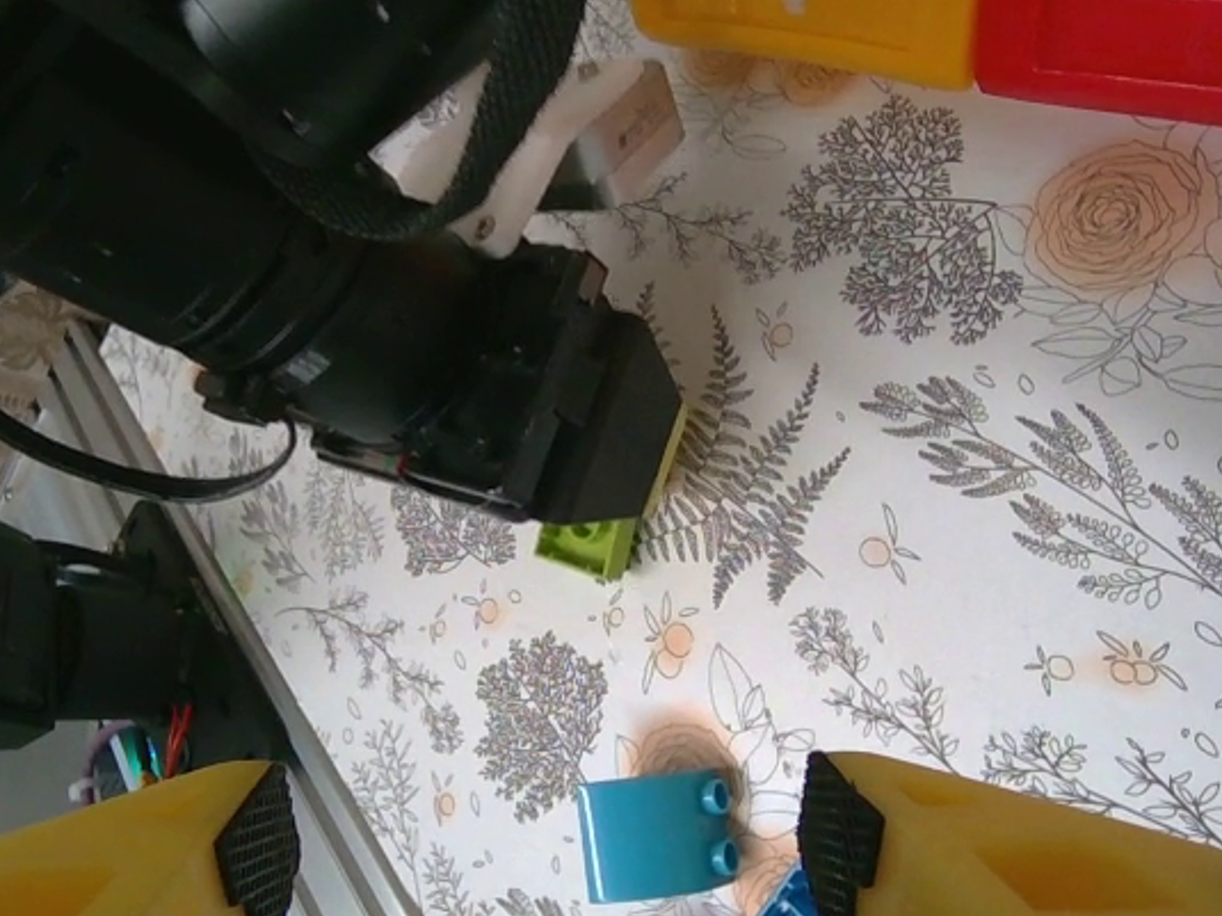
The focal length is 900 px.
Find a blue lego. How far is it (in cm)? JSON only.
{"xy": [654, 830], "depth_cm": 24.2}
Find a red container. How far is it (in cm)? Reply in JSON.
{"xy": [1102, 14], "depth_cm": 19.3}
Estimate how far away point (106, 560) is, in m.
0.439
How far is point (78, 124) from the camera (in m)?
0.140
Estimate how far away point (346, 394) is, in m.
0.197
